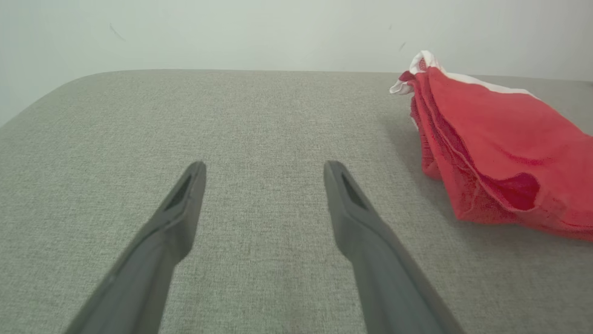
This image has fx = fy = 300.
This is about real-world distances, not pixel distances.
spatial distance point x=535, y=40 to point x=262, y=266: 776 mm
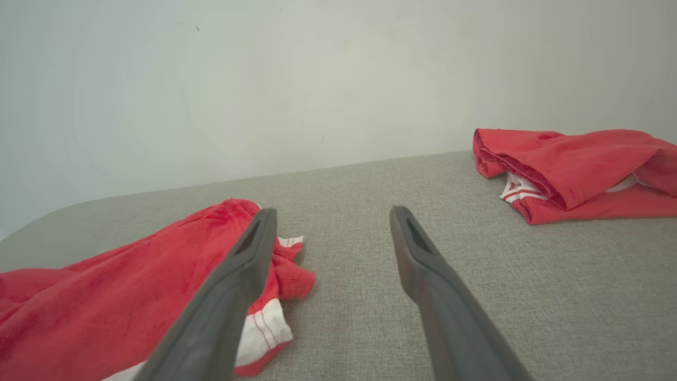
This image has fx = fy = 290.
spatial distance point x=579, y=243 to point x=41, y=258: 567 mm
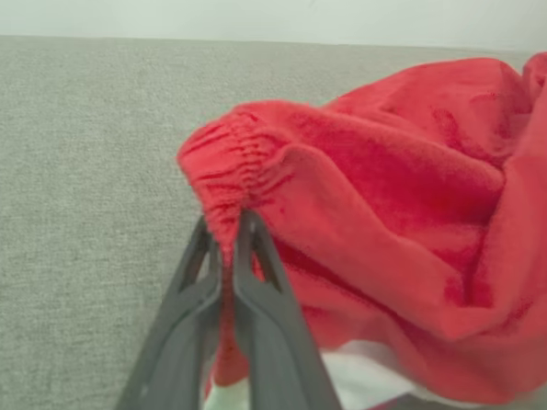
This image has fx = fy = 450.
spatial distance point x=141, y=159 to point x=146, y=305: 94 mm
